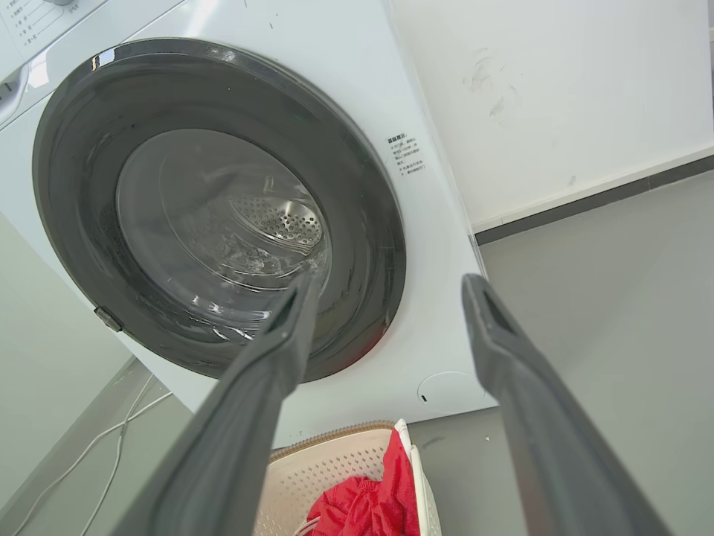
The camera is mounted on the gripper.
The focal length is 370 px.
Prompt: Need depth of point (175,230) from the camera. In millimeters, please.
Response: Approx. 568 millimetres

Prompt: I want to know how far point (209,173) is from the camera. In millimeters, please.
Response: Approx. 498 millimetres

Prompt: Check whether the distance from the camera to point (153,257) is below 900 millimetres.
Response: Yes

Prompt: How far back from the lens is point (224,223) (millimeters)?
Response: Approx. 555 millimetres

Prompt: From the camera, how far is point (113,339) (millimeters)?
Response: Approx. 1381 millimetres

Prompt: what is distance between point (113,339) and point (209,173)
In millimeters, please.
Response: Approx. 1184 millimetres

Prompt: How far is point (27,301) from me, looking through this camera (millimeters)?
Response: Approx. 1167 millimetres

